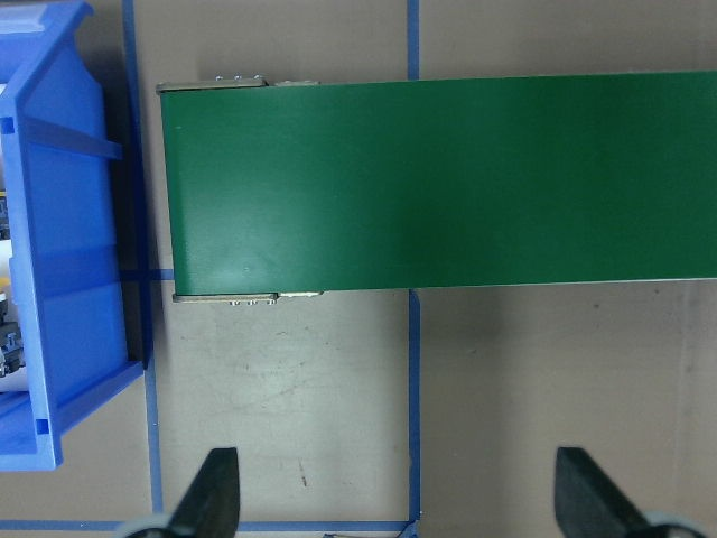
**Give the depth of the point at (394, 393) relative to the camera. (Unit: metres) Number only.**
0.470

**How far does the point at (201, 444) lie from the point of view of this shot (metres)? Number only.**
0.478

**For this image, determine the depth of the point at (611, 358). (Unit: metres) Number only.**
0.463

